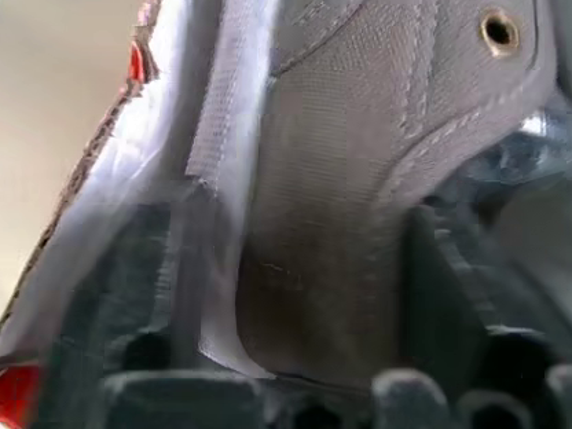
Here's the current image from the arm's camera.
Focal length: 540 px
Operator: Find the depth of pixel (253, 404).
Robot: 5.8 centimeters
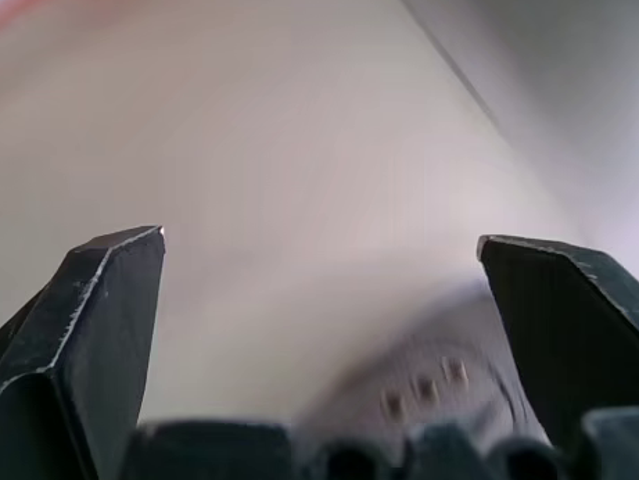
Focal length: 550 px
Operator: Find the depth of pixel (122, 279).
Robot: 7.7 centimeters
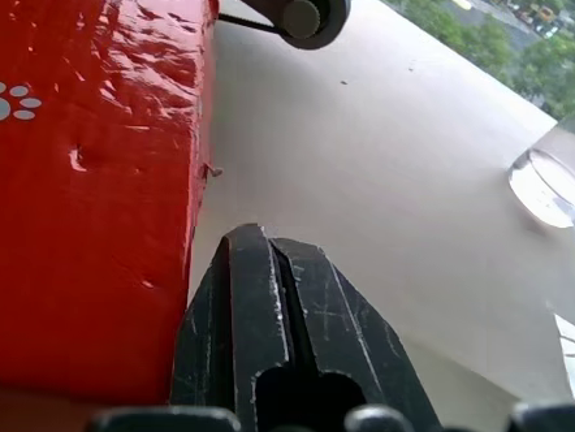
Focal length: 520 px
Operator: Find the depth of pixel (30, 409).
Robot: 7.0 centimeters
